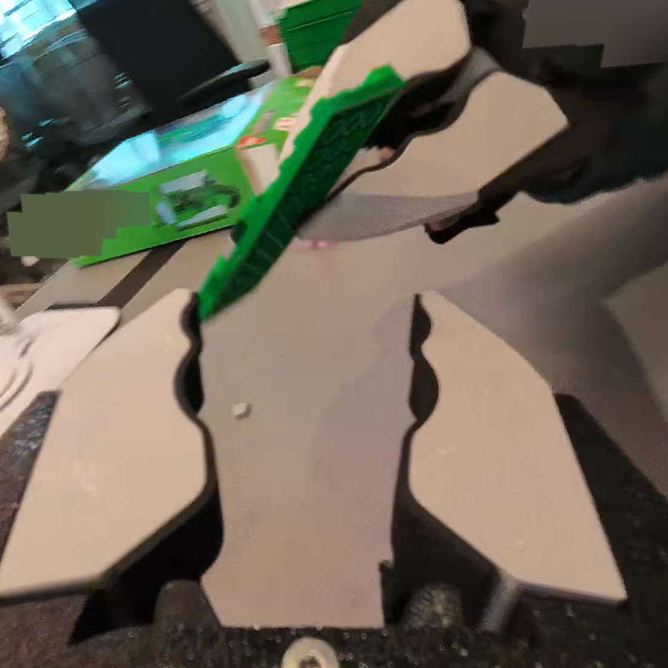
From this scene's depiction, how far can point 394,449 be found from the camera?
237 millimetres

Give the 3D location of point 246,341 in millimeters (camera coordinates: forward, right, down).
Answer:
(345, -63, 6)

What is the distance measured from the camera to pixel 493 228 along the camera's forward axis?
1.130 ft

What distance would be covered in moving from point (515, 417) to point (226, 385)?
9.82 inches

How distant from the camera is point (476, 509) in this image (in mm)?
72

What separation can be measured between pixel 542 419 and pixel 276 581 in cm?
16.0

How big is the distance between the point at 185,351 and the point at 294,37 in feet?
2.460

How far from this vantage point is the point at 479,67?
0.178 meters

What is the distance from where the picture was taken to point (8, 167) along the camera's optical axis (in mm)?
2684

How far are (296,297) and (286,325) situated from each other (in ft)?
0.107

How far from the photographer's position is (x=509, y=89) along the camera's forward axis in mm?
158

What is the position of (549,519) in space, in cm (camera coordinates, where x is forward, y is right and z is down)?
(7.1, 3.0, 2.6)

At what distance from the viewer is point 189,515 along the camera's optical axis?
6.8 cm

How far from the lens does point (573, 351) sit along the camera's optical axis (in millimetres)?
246

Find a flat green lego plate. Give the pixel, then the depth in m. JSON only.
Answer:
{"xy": [309, 180], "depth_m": 0.126}

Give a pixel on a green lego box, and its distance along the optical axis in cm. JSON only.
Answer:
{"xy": [189, 180], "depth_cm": 47.3}
